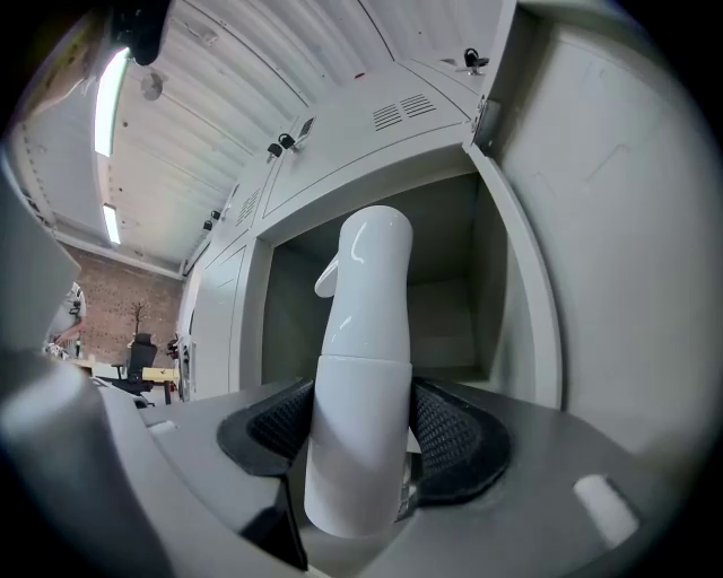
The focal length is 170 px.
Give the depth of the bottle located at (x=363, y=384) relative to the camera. About 2.9 inches.
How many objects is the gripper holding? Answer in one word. One
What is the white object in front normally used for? It is used for spraying liquid, such as water, as a mist.
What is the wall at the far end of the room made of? Brick
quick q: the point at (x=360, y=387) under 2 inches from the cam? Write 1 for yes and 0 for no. 0
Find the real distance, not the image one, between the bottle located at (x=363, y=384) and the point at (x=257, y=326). About 6.4 inches.
